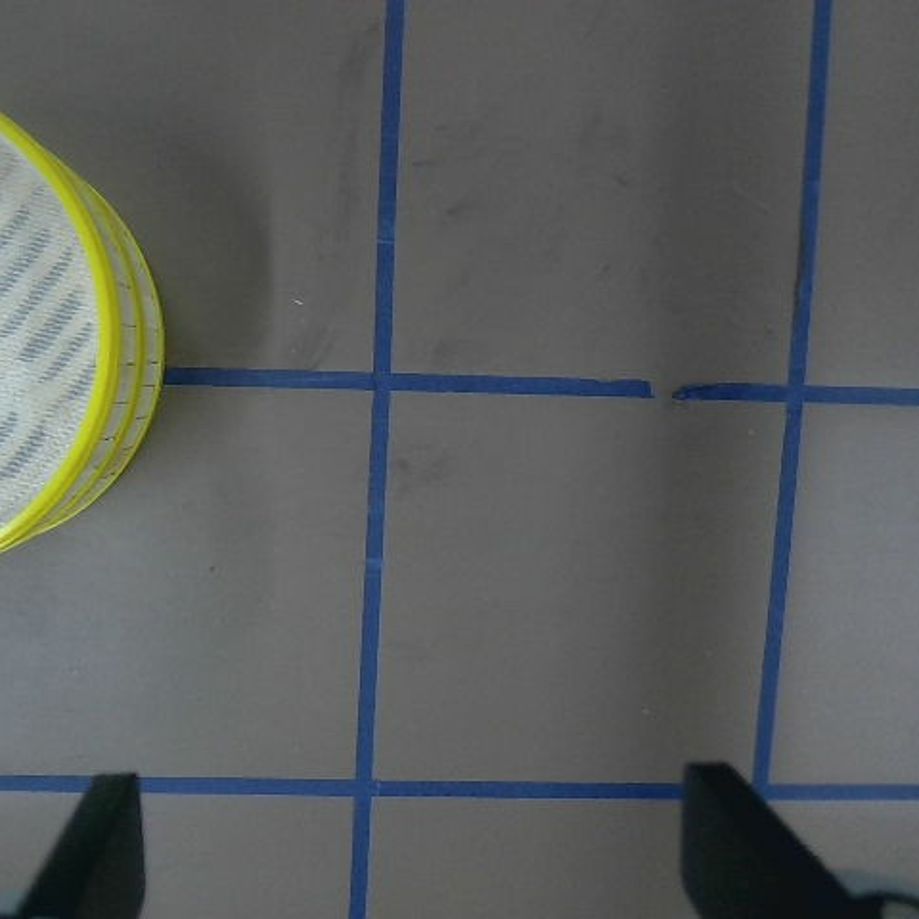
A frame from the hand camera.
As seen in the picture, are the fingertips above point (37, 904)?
yes
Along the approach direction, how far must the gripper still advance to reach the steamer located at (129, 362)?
9.9 inches
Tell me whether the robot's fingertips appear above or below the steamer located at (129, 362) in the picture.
below
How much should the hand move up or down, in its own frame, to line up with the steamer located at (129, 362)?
up 3.1 inches
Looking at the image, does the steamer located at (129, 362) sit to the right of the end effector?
no
